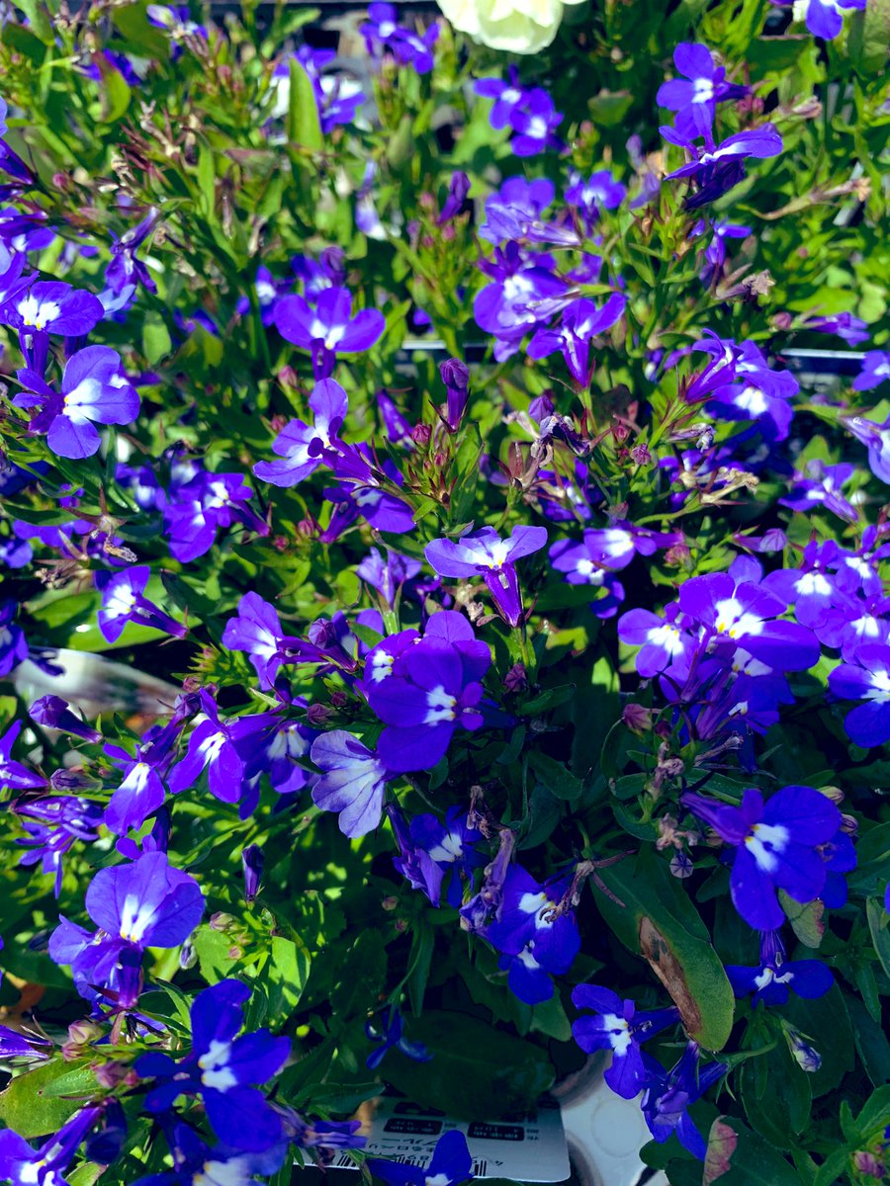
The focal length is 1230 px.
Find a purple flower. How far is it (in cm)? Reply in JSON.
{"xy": [222, 1069], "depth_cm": 16.0}
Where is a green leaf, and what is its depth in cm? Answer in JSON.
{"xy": [670, 943], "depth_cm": 18.2}
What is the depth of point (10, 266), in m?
0.193
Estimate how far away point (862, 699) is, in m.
0.202
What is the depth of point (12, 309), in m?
0.183
